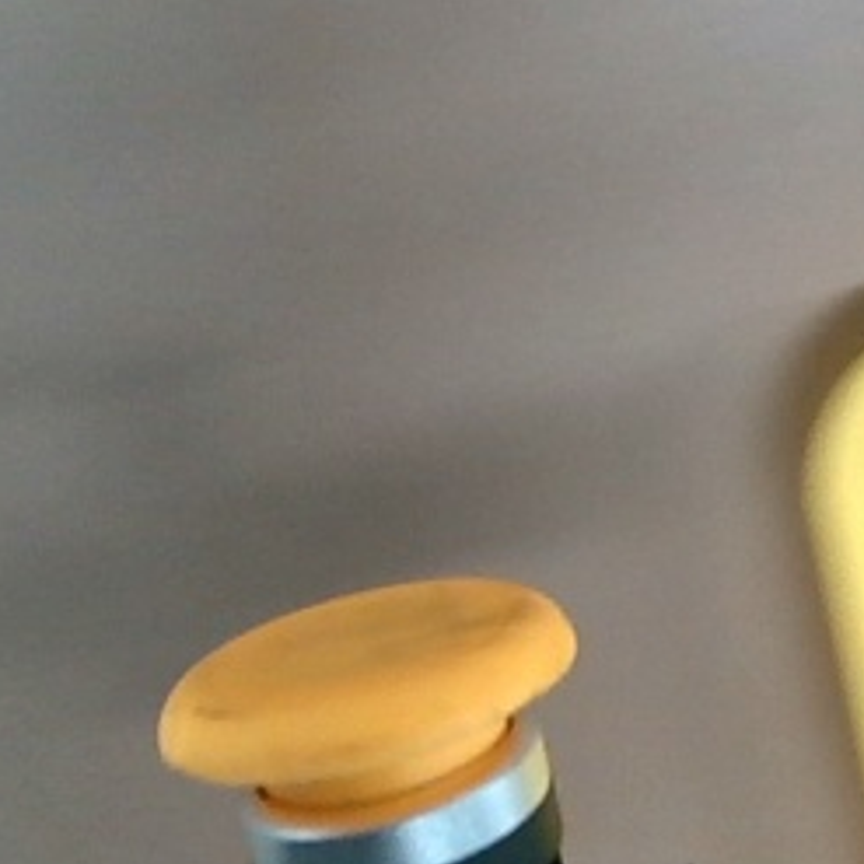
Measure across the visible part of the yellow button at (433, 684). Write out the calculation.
Physical span ≈ 4.0 cm
Opposite edges: (176, 770), (575, 637)
Span in pixels = √((575 - 176)² + (770 - 637)²) = 421 px
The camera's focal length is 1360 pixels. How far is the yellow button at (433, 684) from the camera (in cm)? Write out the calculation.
Distance = focal length × physical span / span in pixels = 1360 × 4.0 / 421 = 12.9 cm
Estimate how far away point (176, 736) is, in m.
0.126
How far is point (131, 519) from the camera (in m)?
0.296
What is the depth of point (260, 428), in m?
0.288
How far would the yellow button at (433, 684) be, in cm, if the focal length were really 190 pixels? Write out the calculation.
Distance = focal length × physical span / span in pixels = 190 × 4.0 / 421 = 1.8 cm
